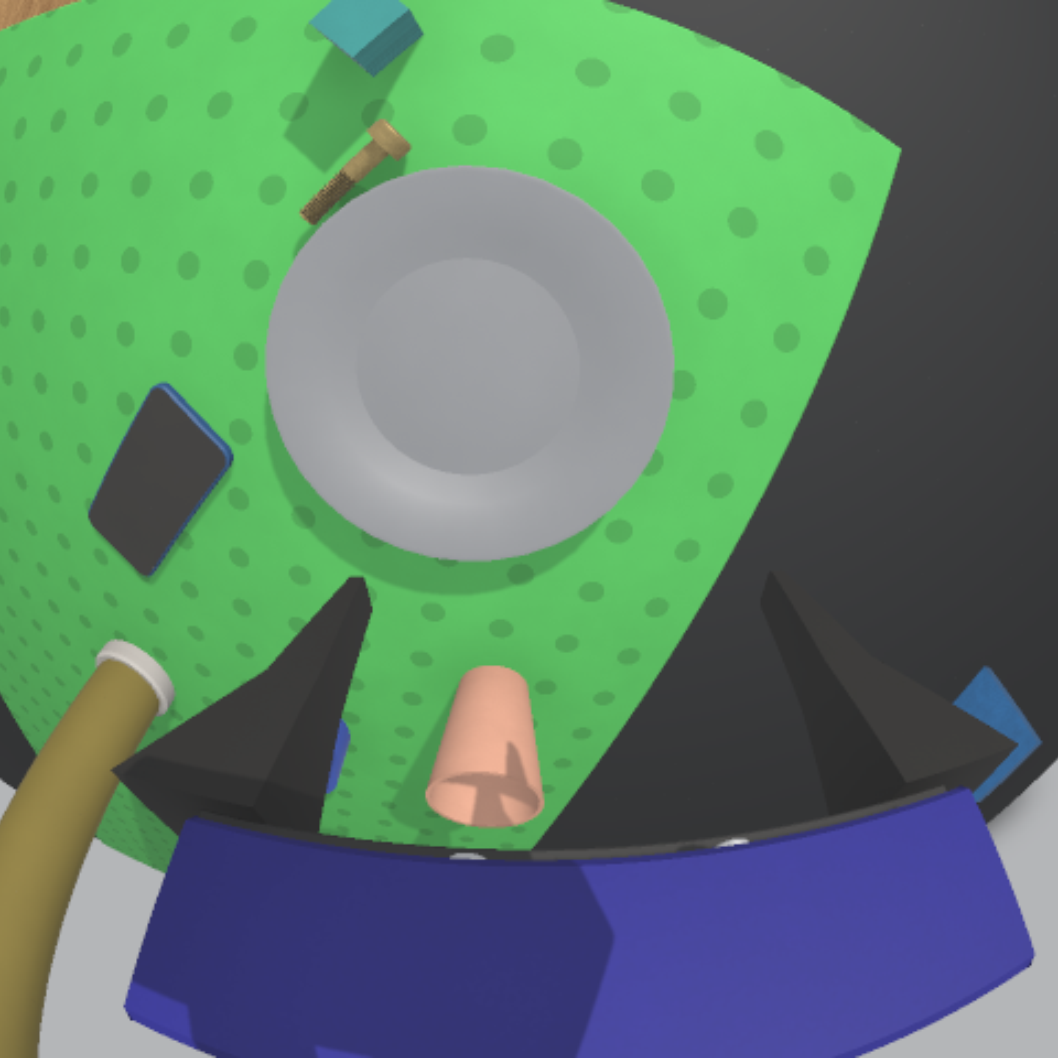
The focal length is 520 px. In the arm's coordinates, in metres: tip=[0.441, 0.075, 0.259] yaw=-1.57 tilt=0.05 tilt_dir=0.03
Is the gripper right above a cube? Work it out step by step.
Cube: at (369, 29)
Spot straight below the gripper: (550, 397)
Error right in the image ≈ -0.076 m
Error up in the image ≈ 0.193 m
Image right, in the arm's axes = (cos(yaw), sin(yaw)) = (cos(-1.57), sin(-1.57)) = (0.001, -1.000)
Image up, in the arm's axes = (-sin(yaw), cos(yaw)) = (1.000, 0.001)
Move = error right × image right + error up × image up = -0.076 × (0.001, -1.000) + 0.193 × (1.000, 0.001) = (0.193, 0.076) m
New position = tip + move = (0.441, 0.075) + (0.193, 0.076) = (0.634, 0.151) m
Distance to move = √(0.193² + 0.076²) = 0.207 m
Lined up (within 0.02 m)? 0.207 ≥ 0.02, so no
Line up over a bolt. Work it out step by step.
Bolt: at (358, 168)
Spot straight below the gripper: (550, 397)
Error right in the image ≈ -0.088 m
Error up in the image ≈ 0.126 m
Image right, in the arm's axes = (cos(yaw), sin(yaw)) = (cos(-1.57), sin(-1.57)) = (0.001, -1.000)
Image up, in the arm's axes = (-sin(yaw), cos(yaw)) = (1.000, 0.001)
Move = error right × image right + error up × image up = -0.088 × (0.001, -1.000) + 0.126 × (1.000, 0.001) = (0.126, 0.088) m
New position = tip + move = (0.441, 0.075) + (0.126, 0.088) = (0.567, 0.163) m
Distance to move = √(0.126² + 0.088²) = 0.154 m
Lined up before the move (within 0.02 m)? 0.154 ≥ 0.02, so no
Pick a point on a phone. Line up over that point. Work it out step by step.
Phone: at (157, 479)
Spot straight below the gripper: (550, 397)
Error right in the image ≈ -0.261 m
Error up in the image ≈ -0.035 m
Image right, in the arm's axes = (cos(yaw), sin(yaw)) = (cos(-1.57), sin(-1.57)) = (0.001, -1.000)
Image up, in the arm's axes = (-sin(yaw), cos(yaw)) = (1.000, 0.001)
Move = error right × image right + error up × image up = -0.261 × (0.001, -1.000) + (-0.035) × (1.000, 0.001) = (-0.035, 0.261) m
New position = tip + move = (0.441, 0.075) + (-0.035, 0.261) = (0.406, 0.336) m
Distance to move = √((-0.035)² + 0.261²) = 0.263 m
Lined up before the move (within 0.02 m)? 0.263 ≥ 0.02, so no
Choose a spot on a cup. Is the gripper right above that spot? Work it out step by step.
Cup: at (492, 748)
Spot straight below the gripper: (550, 397)
Error right in the image ≈ -0.036 m
Error up in the image ≈ -0.190 m
Image right, in the arm's axes = (cos(yaw), sin(yaw)) = (cos(-1.57), sin(-1.57)) = (0.001, -1.000)
Image up, in the arm's axes = (-sin(yaw), cos(yaw)) = (1.000, 0.001)
Move = error right × image right + error up × image up = -0.036 × (0.001, -1.000) + (-0.190) × (1.000, 0.001) = (-0.190, 0.036) m
New position = tip + move = (0.441, 0.075) + (-0.190, 0.036) = (0.251, 0.111) m
Distance to move = √((-0.190)² + 0.036²) = 0.193 m
Lined up (within 0.02 m)? 0.193 ≥ 0.02, so no
